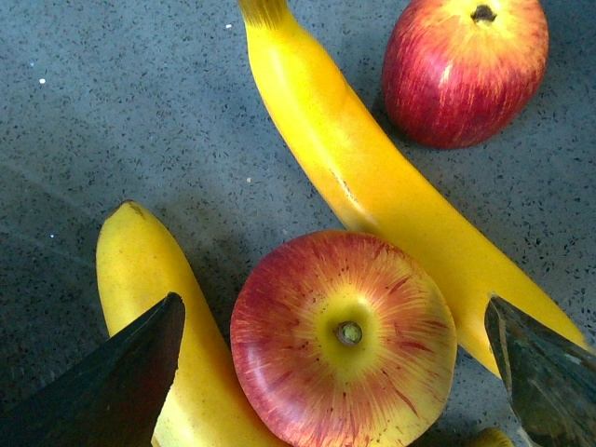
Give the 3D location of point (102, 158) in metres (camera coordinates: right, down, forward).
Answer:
(-0.107, -0.038, 0.203)

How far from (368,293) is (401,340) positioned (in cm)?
1.6

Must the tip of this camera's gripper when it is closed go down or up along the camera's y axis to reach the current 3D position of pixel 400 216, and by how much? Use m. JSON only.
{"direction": "up", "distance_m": 0.026}

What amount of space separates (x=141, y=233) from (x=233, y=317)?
64mm

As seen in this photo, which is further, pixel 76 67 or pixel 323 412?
pixel 76 67

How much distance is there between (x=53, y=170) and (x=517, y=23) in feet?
0.767

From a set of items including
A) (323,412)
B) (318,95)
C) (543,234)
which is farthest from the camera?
(543,234)

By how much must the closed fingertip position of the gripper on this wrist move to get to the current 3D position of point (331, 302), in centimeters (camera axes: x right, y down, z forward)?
(0.1, 0.0, 0.7)

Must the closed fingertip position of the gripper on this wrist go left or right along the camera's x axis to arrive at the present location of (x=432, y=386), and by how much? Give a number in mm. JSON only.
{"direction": "right", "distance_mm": 28}

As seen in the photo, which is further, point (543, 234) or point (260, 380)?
point (543, 234)

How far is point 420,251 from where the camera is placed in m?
0.143

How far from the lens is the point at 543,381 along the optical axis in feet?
0.257

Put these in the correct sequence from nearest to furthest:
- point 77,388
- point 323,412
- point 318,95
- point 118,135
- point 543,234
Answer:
1. point 77,388
2. point 323,412
3. point 318,95
4. point 543,234
5. point 118,135

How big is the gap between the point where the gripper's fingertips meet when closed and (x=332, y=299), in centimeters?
0.7

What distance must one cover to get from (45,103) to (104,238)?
0.391 ft

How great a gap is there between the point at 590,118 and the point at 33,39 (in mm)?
334

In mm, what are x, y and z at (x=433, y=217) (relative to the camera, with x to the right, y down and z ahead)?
(54, -4, 148)

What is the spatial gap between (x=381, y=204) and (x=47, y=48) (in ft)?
0.754

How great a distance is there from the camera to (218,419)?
124mm

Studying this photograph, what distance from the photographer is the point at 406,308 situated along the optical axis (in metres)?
0.106

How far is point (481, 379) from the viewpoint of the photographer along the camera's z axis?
161mm

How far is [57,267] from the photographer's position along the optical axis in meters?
0.184

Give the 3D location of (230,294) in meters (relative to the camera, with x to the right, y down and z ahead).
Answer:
(-0.032, 0.032, 0.178)

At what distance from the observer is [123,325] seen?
0.456 ft

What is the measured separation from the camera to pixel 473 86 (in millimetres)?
146

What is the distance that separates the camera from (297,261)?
0.113m

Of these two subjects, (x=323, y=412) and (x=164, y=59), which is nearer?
(x=323, y=412)
